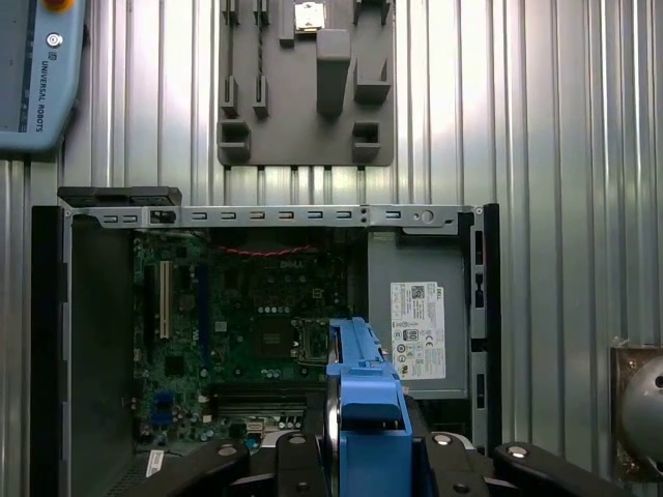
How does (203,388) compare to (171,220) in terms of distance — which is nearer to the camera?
(171,220)

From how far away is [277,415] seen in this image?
458 mm

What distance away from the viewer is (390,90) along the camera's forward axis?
0.490 m

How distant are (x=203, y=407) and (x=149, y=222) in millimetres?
246

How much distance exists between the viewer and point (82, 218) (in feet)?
1.073

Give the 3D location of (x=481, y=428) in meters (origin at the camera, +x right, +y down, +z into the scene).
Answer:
(0.116, 0.136, 0.317)

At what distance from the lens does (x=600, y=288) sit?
0.492m

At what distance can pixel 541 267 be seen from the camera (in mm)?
491

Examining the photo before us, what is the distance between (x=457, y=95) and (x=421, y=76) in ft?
0.164

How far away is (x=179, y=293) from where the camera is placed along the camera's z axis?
1.504 feet

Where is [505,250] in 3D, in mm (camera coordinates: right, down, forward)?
(208, -5, 490)

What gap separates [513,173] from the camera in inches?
19.42

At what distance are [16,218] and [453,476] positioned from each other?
0.564 metres

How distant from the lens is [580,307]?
1.609 ft

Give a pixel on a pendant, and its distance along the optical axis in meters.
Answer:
(36, 72), 0.449 meters

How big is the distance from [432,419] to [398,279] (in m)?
0.119

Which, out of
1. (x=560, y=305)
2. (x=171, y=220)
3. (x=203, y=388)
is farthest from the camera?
(x=560, y=305)

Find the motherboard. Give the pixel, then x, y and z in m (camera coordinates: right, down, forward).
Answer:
(260, 312), at (-0.080, 0.065, 0.460)

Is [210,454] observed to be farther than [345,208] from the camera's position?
No
